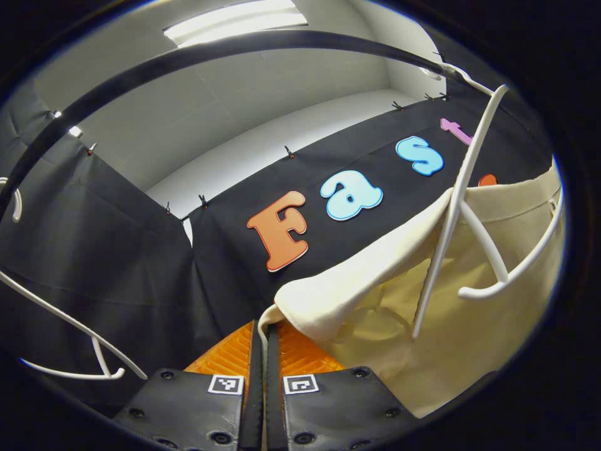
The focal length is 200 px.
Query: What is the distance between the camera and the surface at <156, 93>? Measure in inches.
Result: 34.5 inches
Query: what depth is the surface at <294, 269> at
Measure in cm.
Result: 73.5 centimetres
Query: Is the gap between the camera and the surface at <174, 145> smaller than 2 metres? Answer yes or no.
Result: Yes
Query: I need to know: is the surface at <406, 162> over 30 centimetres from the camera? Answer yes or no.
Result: Yes
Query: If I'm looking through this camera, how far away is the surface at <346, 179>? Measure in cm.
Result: 79.2 centimetres
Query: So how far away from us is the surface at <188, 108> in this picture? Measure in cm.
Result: 116.9 centimetres
